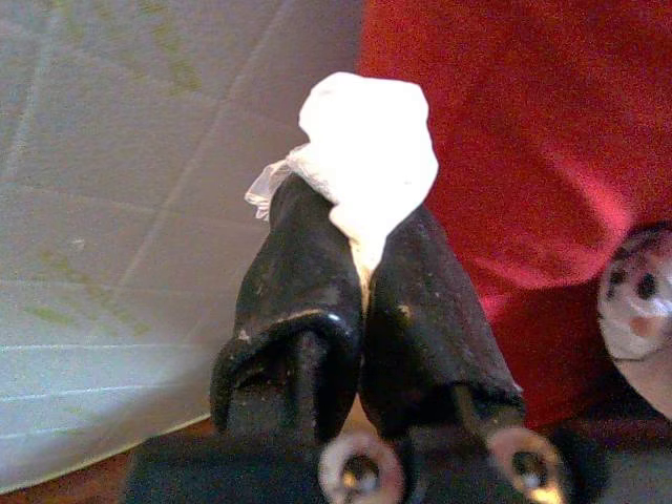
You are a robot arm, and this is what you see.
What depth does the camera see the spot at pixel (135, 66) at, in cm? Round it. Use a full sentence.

In this image, the depth of the spot at pixel (135, 66) is roughly 23cm.

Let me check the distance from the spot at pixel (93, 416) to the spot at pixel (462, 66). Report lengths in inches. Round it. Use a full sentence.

The straight-line distance between the spot at pixel (93, 416) and the spot at pixel (462, 66) is 24in.

